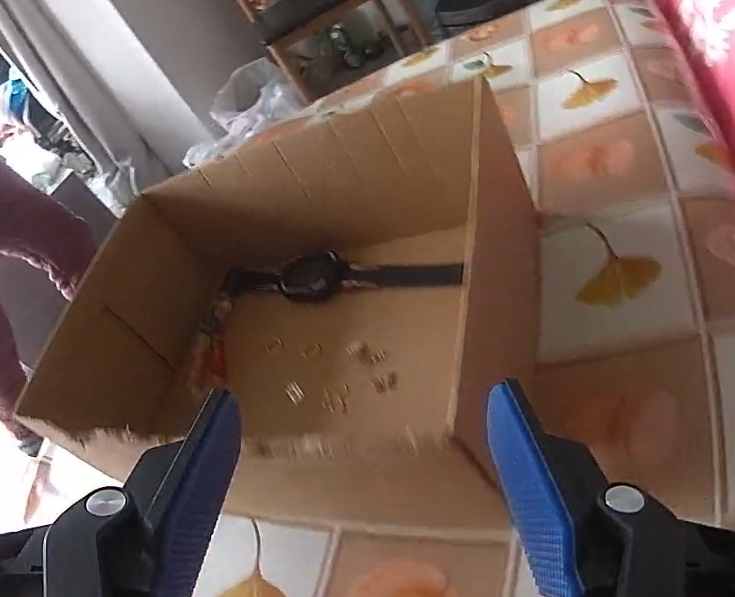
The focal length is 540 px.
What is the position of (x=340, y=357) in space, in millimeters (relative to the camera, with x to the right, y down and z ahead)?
(-18, 40, 368)

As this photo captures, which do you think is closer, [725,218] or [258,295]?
[725,218]

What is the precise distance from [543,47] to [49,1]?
1757 millimetres

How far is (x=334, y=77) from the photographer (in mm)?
1909

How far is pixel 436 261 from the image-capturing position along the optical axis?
379 millimetres

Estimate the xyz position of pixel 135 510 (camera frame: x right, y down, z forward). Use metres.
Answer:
(-0.036, 0.034, 0.076)

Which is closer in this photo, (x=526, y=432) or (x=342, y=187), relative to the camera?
(x=526, y=432)

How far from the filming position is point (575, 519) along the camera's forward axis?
74 mm

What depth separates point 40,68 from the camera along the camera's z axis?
1533 millimetres

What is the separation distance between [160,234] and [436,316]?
253 mm

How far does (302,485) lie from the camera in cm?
23.1

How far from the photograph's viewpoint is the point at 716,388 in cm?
22.7

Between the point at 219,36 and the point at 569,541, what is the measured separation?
2.115 m

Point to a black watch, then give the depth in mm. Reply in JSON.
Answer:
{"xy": [313, 279], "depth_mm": 416}

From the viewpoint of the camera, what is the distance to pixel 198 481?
0.088 metres

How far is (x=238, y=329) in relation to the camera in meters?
0.440

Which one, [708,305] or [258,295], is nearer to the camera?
[708,305]

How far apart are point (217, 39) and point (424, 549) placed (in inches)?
79.05
